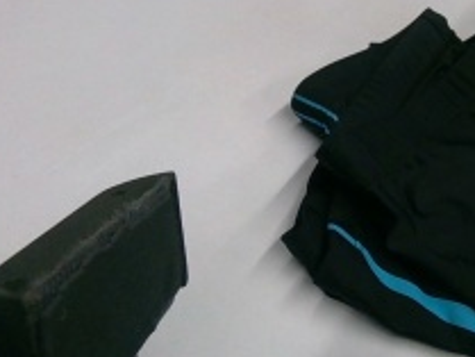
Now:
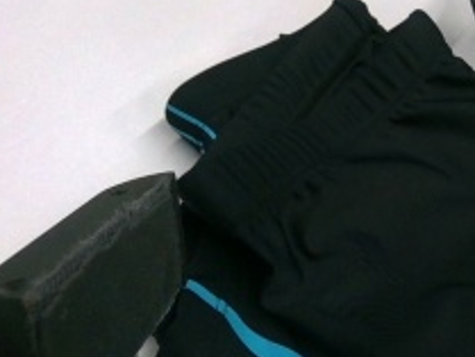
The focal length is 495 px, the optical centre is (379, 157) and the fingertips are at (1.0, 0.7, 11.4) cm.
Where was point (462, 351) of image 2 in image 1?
out of view
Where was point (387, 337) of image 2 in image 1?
out of view
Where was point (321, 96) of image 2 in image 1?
[414, 92]
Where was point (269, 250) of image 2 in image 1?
[394, 204]
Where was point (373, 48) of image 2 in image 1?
[454, 55]
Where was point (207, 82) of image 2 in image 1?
[324, 78]
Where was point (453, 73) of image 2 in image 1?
out of view
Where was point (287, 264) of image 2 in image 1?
[405, 218]
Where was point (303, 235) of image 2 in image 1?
[413, 198]
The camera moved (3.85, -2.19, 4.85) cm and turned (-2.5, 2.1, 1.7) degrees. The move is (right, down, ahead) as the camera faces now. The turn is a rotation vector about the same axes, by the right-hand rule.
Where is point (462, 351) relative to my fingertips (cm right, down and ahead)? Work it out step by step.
Match in image 1: out of view, so can't triangulate
Depth ~ 17.7 cm
Right of the camera = (x - centre x) * depth / focal length = (462 - 379) * 17.7 / 495 = 3.0 cm
Down from the camera = (y - centre y) * depth / focal length = (351 - 157) * 17.7 / 495 = 6.9 cm
Offset = (right, down, depth) - fingertips = (3.0, 6.9, 17.7) - (1.0, 0.7, 11.4) = (2.0, 6.2, 6.3) cm
Between the fingers? no
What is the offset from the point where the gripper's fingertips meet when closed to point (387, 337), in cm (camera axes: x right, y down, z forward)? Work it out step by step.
Match in image 1: out of view, so can't triangulate
Depth ~ 17.5 cm
Right of the camera = (x - centre x) * depth / focal length = (387 - 379) * 17.5 / 495 = 0.3 cm
Down from the camera = (y - centre y) * depth / focal length = (337 - 157) * 17.5 / 495 = 6.4 cm
Offset = (right, down, depth) - fingertips = (0.3, 6.4, 17.5) - (1.0, 0.7, 11.4) = (-0.7, 5.7, 6.1) cm
Between the fingers? no
